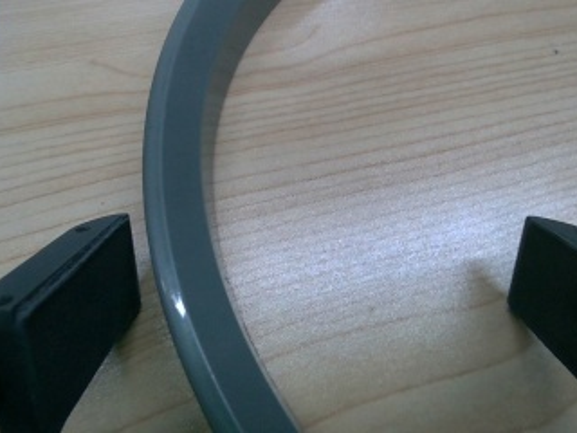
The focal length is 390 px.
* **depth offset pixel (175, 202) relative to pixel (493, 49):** -4.8 cm
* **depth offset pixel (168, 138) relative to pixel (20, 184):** -2.2 cm
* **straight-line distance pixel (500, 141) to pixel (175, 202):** 9.5 cm
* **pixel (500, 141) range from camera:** 11.6 cm
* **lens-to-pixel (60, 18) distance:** 13.5 cm
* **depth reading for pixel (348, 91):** 12.3 cm
